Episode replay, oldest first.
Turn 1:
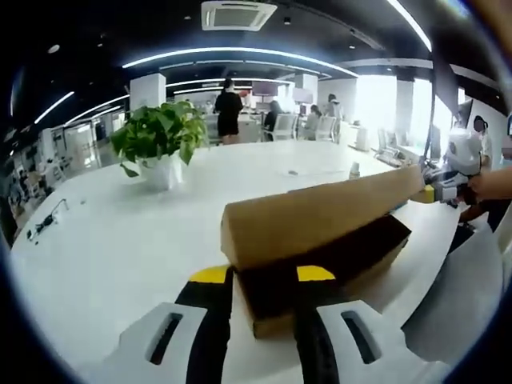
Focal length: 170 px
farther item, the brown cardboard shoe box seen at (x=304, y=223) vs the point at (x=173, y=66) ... point at (x=173, y=66)
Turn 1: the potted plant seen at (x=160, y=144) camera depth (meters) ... 0.416
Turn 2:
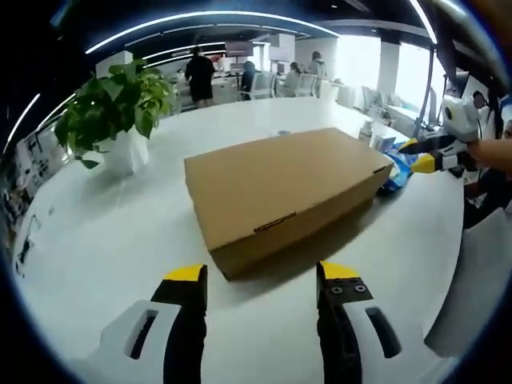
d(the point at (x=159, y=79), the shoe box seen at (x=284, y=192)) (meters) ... 0.493
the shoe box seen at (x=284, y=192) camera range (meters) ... 0.168
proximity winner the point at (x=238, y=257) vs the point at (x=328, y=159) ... point at (x=238, y=257)
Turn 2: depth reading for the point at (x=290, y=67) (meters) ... 2.678
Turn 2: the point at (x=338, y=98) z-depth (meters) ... 3.992
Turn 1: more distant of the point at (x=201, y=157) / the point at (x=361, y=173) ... point at (x=201, y=157)
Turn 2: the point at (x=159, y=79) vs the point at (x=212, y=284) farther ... point at (x=159, y=79)
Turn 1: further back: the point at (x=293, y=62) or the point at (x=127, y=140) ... point at (x=293, y=62)
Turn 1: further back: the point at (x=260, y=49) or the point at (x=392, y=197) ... point at (x=260, y=49)
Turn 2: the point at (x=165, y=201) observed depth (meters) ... 0.286
